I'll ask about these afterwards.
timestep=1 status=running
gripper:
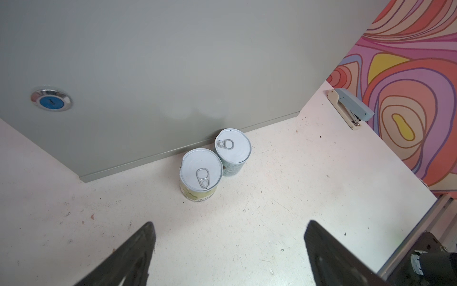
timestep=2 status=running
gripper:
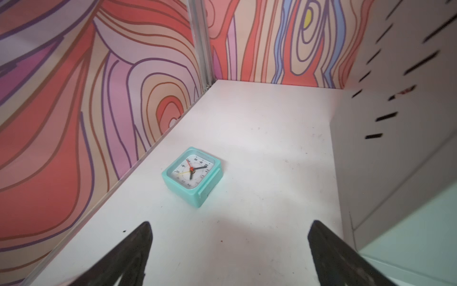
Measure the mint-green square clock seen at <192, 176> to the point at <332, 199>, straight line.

18 centimetres.

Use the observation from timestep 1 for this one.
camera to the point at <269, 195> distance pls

35 centimetres.

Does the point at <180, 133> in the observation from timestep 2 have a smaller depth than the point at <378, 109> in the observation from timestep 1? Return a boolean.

True

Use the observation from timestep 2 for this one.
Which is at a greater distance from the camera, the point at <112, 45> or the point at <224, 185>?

The point at <112, 45>.

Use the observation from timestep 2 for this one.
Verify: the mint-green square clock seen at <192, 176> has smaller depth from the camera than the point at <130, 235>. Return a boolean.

False

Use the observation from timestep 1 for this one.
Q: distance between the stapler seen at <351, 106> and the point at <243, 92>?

45 centimetres.

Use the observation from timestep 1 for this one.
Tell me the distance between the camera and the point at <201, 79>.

22 centimetres.

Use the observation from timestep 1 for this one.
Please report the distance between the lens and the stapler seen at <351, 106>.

53 centimetres.

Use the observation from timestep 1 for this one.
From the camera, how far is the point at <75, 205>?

26 centimetres.

